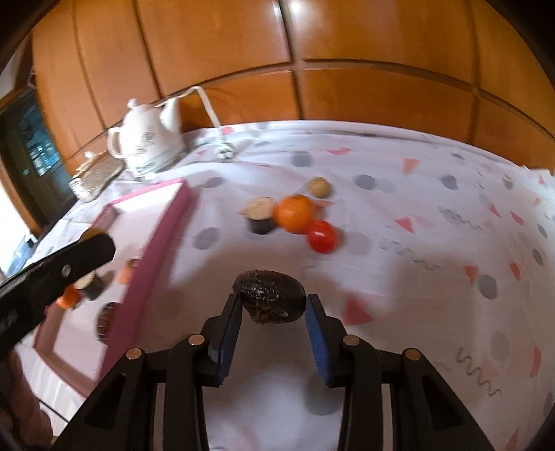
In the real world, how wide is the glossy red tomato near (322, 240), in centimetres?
About 3.0 centimetres.

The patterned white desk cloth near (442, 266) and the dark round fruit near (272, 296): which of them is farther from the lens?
The patterned white desk cloth, it's more distant.

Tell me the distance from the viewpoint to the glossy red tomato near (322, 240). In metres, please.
Maybe 0.180 metres.

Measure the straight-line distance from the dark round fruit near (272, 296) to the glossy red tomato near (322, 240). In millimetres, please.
It comes to 85 millimetres.

